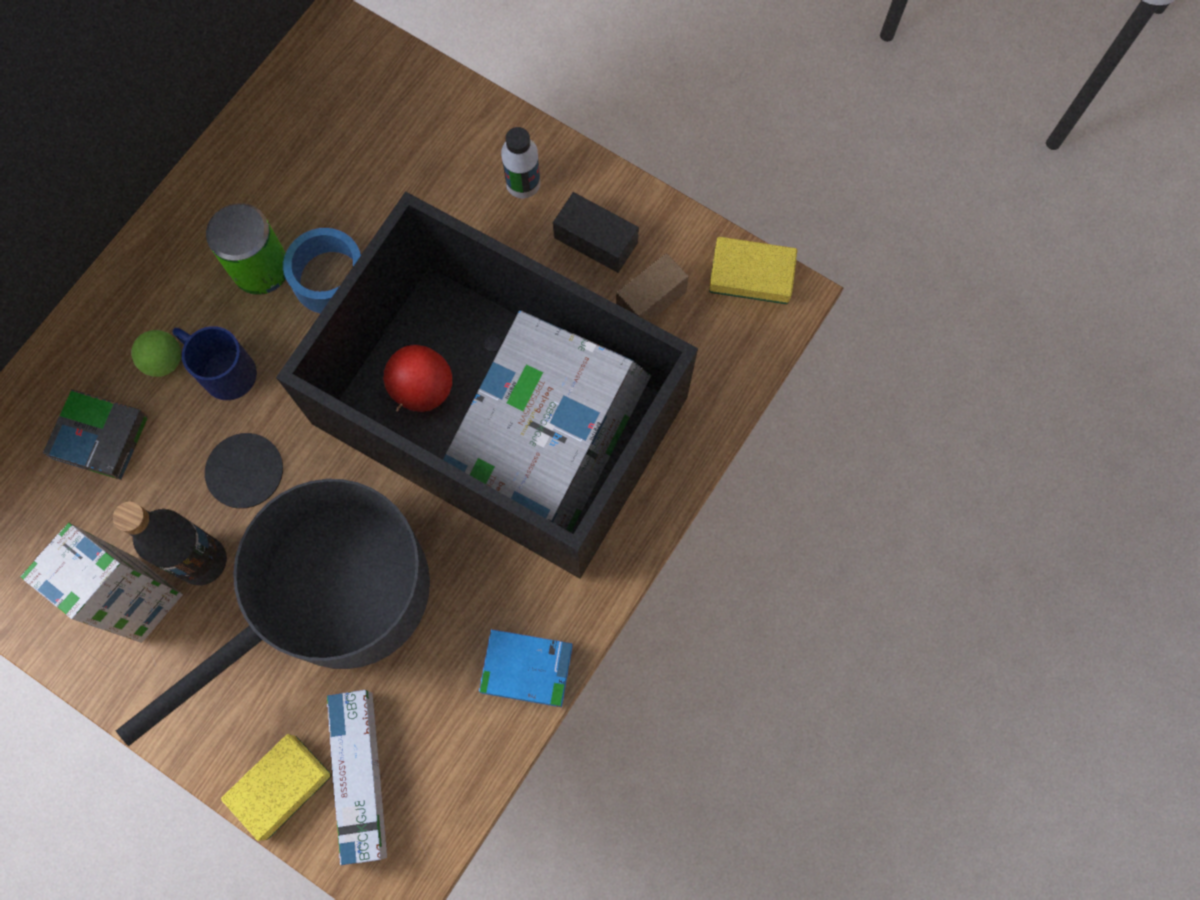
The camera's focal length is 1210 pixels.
Give the depth of the mug at (215, 359) relative to the camera.
1.5 m.
Distance of the box at (356, 777) from the lens?
1.3 m.
camera to the sponge at (276, 787) distance pls
1.3 m.
camera to the pot at (316, 586) distance pls
1.4 m.
